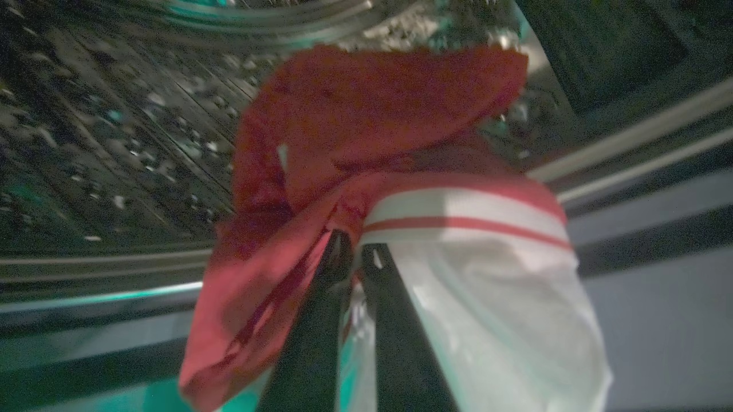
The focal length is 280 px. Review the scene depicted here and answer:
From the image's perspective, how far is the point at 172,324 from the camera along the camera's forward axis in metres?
0.121

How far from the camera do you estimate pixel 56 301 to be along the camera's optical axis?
101 millimetres

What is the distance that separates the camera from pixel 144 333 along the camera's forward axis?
11.4 centimetres

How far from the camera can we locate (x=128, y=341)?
110 mm

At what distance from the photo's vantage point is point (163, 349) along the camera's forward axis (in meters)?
0.116

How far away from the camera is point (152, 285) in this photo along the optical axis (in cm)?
12.5

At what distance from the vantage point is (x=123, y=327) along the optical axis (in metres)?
0.111

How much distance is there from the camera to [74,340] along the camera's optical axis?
99mm

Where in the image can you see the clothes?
(372, 114)

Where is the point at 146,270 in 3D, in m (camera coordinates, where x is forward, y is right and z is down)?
(0.126, -0.100, 0.034)
